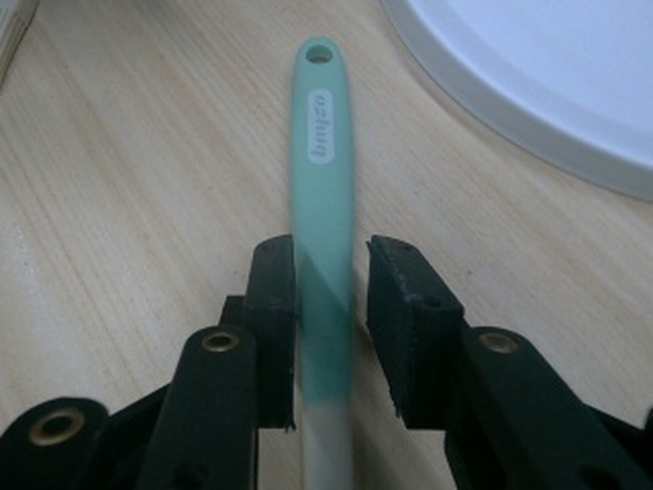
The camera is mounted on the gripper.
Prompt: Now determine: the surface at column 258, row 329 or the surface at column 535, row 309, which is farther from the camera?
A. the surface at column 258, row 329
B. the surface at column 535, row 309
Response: B.

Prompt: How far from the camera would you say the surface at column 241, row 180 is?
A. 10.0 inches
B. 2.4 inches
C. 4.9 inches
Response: C.

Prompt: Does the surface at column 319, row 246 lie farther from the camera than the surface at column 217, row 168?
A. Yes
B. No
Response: B.

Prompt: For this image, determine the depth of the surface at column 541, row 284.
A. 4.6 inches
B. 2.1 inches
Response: A.

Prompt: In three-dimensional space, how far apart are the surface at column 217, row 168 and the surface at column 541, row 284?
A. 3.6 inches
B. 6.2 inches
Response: A.

